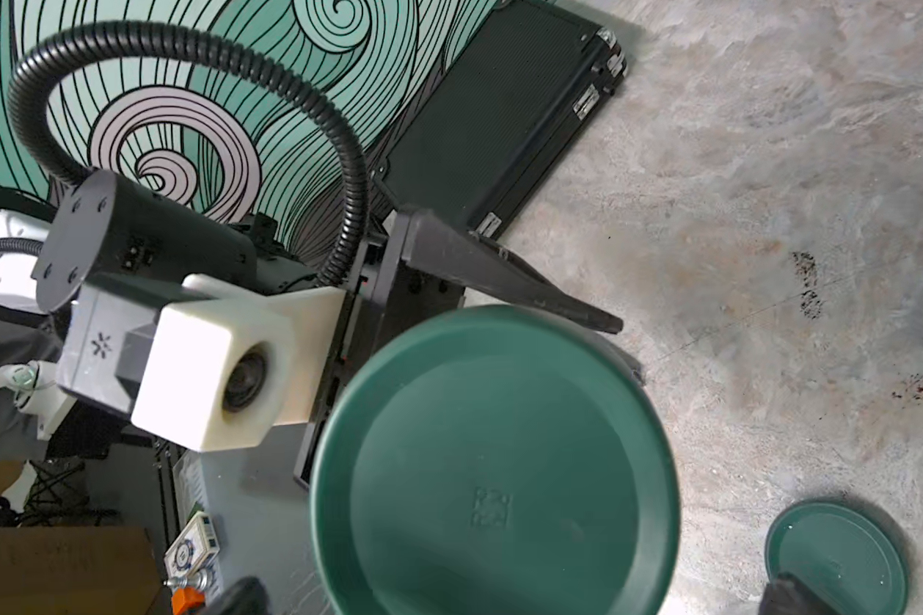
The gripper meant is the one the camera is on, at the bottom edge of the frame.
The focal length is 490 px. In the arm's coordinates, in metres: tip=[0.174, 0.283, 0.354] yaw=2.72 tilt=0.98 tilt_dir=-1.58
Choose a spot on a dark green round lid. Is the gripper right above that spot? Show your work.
Dark green round lid: at (497, 510)
Where the gripper would land: (551, 594)
Offset right in the image: about -0.007 m
Offset up in the image: about 0.016 m
Image right, in the arm's axes = (cos(yaw), sin(yaw)) = (cos(2.72), sin(2.72)) = (-0.912, 0.409)
Image up, in the arm's axes = (-sin(yaw), cos(yaw)) = (-0.409, -0.912)
Move = offset right * image right + offset up * image up = -0.007 * (-0.912, 0.409) + 0.016 * (-0.409, -0.912) = (0.000, -0.017) m
New position = tip + move = (0.174, 0.283) + (0.000, -0.017) = (0.174, 0.266) m
Distance to move = sqrt(0.000^2 + (-0.017)^2) = 0.017 m
Lined up (within 0.02 m)? 0.017 < 0.02, so yes
